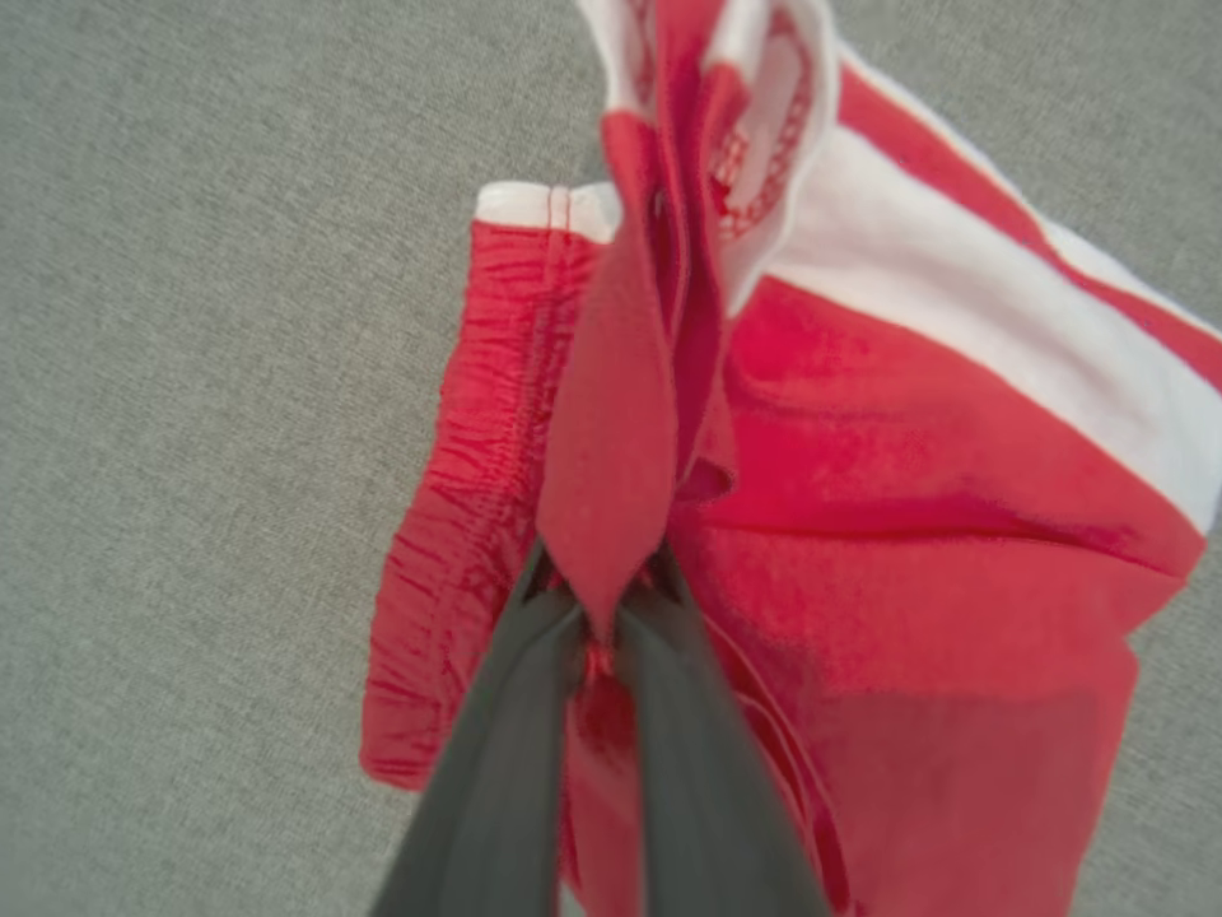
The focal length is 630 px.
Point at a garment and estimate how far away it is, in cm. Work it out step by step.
Location: (808, 367)
Endpoints: (442, 393), (1184, 580)
Apparent size = sqrt((1184 - 442)^2 + (580 - 393)^2) = 765 px
Physical size ≈ 18.2 cm
Depth = focal length * physical size / apparent size = 630 * 18.2 / 765 = 15.0 cm
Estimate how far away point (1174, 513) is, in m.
0.145
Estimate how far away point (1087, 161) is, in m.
0.146
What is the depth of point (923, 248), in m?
0.145
